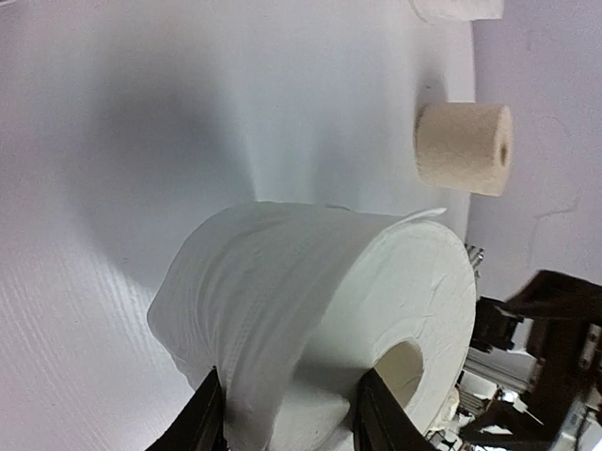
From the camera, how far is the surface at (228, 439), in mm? 75 mm
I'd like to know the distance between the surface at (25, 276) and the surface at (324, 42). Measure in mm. 281 mm
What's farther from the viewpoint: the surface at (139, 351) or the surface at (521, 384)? the surface at (521, 384)
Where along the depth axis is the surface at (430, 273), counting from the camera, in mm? 92 mm
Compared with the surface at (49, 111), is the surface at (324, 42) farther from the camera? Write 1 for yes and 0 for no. 1
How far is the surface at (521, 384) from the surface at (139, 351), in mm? 833 mm
